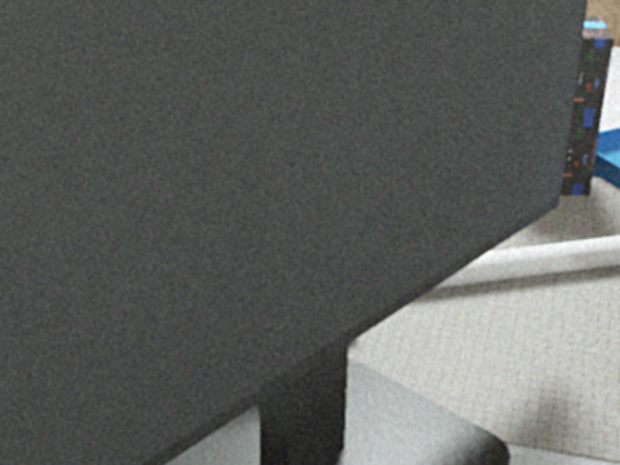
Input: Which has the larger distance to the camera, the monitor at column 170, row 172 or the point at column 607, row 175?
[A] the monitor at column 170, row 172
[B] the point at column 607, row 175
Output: [B]
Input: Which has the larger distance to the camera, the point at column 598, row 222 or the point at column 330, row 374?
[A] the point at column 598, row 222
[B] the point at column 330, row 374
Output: [A]
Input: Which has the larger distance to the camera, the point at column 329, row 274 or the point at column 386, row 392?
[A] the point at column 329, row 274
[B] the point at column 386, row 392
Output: [B]
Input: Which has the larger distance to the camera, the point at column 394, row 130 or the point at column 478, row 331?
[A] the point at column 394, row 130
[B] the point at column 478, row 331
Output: [B]
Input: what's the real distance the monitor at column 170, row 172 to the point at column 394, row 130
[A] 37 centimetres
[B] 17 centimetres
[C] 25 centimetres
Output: [B]
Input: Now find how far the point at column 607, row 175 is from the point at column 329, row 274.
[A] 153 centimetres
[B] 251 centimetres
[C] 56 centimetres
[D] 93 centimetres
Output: [C]
